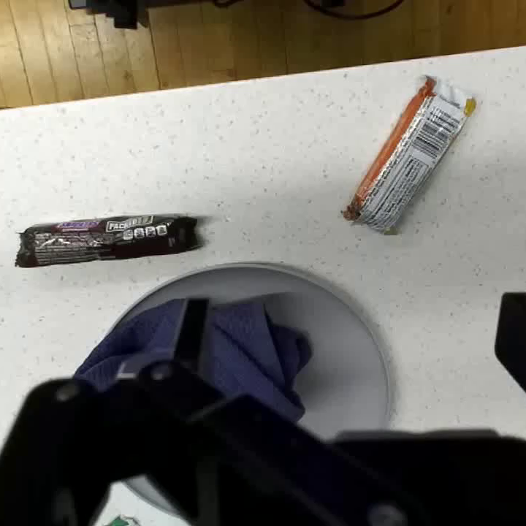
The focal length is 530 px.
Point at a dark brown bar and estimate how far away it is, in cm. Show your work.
Pixel: (107, 239)
Edge pixels: (20, 246), (198, 230)
Span in pixels = sqrt((198 - 20)^2 + (246 - 230)^2) = 179 px
Physical span ≈ 13.5 cm
Depth = focal length * physical span / span in pixels = 530 * 13.5 / 179 = 40.0 cm
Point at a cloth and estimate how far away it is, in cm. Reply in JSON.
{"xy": [250, 359], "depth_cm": 39.0}
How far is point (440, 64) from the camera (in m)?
0.398
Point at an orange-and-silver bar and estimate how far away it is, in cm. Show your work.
Pixel: (410, 156)
Edge pixels: (364, 224), (453, 86)
Span in pixels = sqrt((453 - 364)^2 + (224 - 86)^2) = 164 px
Physical span ≈ 12.0 cm
Depth = focal length * physical span / span in pixels = 530 * 12.0 / 164 = 38.8 cm
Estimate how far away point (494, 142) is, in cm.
42.0
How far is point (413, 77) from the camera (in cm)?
40.0
